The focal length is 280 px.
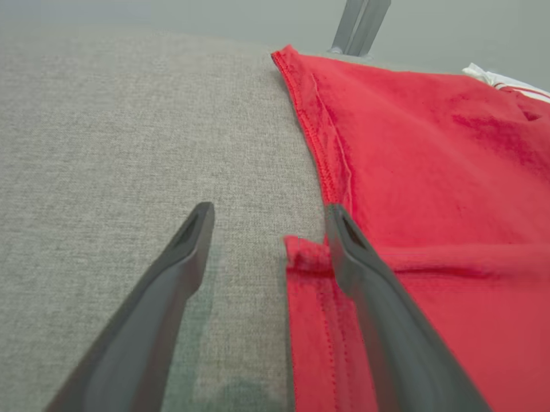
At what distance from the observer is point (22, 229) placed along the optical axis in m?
0.114

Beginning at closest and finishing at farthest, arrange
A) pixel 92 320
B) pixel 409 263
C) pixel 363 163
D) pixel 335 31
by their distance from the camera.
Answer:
pixel 92 320, pixel 409 263, pixel 363 163, pixel 335 31

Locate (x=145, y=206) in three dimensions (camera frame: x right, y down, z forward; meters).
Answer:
(-0.062, 0.000, 0.130)

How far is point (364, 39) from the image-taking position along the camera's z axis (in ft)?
1.770

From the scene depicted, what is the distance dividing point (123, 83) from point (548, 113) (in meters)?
0.316

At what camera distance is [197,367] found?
0.329 ft

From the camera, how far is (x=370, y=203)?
150 mm

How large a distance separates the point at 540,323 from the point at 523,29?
2.182 ft

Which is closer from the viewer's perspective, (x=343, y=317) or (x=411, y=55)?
(x=343, y=317)

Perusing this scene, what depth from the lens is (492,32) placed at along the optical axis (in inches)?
20.87

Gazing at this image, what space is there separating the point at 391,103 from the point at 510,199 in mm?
96

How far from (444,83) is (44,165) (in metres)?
0.276

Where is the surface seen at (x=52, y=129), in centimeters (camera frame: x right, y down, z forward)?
(-12.6, -4.4, 14.8)

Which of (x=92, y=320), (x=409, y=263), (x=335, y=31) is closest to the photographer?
(x=92, y=320)

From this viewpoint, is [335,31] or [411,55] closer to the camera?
[335,31]

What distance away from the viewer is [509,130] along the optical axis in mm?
203

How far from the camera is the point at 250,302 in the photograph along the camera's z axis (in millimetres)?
116

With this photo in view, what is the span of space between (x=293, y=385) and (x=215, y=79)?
0.193 m

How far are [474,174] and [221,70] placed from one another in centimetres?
18.8

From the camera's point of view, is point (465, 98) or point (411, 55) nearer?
point (465, 98)

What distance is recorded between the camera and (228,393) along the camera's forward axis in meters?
0.098

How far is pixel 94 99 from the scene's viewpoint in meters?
0.167

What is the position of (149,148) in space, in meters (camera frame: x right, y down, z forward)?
(-0.070, -0.032, 0.150)
